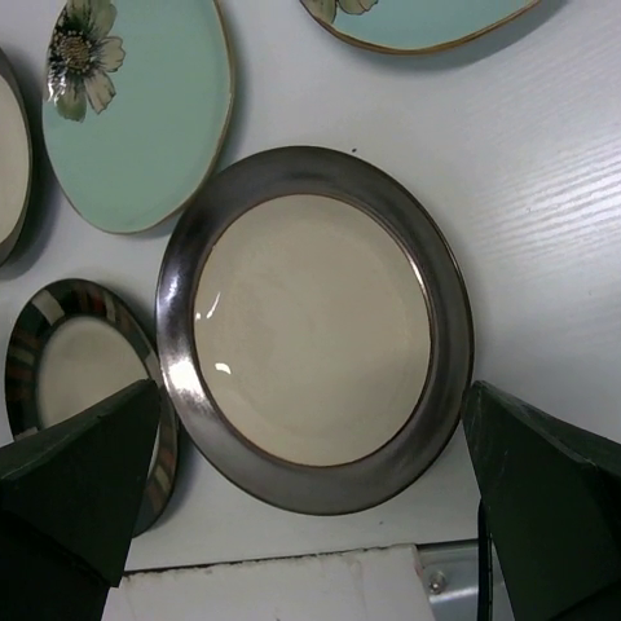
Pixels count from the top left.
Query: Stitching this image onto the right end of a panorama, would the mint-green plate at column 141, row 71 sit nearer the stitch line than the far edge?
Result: yes
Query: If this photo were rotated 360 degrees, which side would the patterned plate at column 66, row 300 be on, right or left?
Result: left
